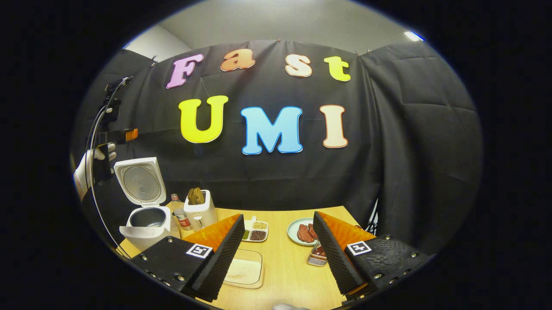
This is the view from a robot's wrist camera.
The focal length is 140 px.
1. distance the bottle located at (177, 211) and the white toaster located at (201, 211)
[inches] Number only.
5.1
2. Camera distance of the surface at (308, 158), in inches? Number only.
31.7
3. Depth to the bottle located at (177, 211), please. [inches] Number only.
17.7
